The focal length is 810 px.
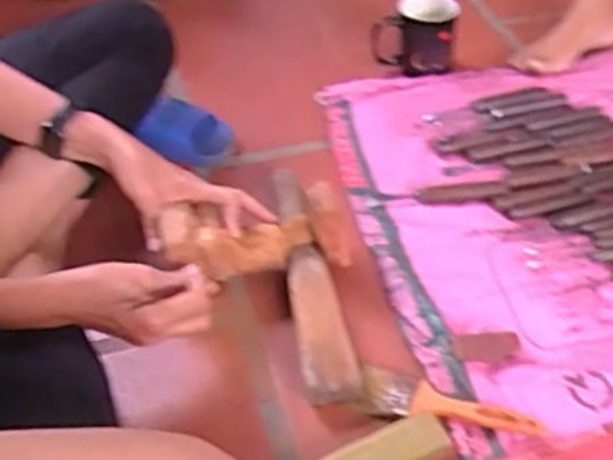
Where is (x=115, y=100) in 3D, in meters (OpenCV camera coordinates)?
(-0.208, -0.143, 0.948)

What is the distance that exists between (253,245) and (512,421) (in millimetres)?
311

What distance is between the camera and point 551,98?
1.06 m

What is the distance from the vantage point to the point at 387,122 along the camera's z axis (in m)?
1.05

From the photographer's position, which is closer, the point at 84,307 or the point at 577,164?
the point at 84,307

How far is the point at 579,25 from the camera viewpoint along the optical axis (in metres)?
1.13

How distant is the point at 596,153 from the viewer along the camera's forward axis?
38.50 inches

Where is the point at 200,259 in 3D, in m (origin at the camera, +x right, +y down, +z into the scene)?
(-0.098, 0.029, 0.794)

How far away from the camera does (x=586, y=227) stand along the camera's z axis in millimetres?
888

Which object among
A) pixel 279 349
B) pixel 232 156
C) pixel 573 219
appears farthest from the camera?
pixel 232 156

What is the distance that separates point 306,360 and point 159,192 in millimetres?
229

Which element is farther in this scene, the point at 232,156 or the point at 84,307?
the point at 232,156

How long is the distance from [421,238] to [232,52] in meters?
0.50

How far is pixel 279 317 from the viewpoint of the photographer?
816mm

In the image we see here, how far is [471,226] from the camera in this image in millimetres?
902

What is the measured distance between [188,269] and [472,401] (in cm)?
28.2

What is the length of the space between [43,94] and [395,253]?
0.39 meters

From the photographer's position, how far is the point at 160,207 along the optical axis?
826 millimetres

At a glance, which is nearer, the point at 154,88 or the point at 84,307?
the point at 84,307

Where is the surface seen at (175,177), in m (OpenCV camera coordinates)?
(-0.127, -0.051, 0.834)

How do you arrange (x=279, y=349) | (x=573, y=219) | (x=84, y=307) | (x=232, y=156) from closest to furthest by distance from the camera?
1. (x=84, y=307)
2. (x=279, y=349)
3. (x=573, y=219)
4. (x=232, y=156)

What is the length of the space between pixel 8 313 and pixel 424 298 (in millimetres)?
381

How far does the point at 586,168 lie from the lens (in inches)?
37.75
